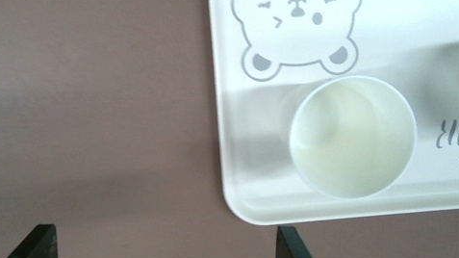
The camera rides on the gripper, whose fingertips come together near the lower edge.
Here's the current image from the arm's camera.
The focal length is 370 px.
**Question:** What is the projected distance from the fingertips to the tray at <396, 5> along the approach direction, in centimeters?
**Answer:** About 14.1 centimeters.

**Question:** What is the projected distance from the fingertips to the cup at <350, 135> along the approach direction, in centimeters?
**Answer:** About 14.1 centimeters.

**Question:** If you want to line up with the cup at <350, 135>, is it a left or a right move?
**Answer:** Right.

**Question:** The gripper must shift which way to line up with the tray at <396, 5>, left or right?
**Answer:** Right, judging by the image.

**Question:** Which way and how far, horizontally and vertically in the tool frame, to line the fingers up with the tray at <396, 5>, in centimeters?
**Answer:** The gripper should go 17.4 centimeters right and 13.0 centimeters up.

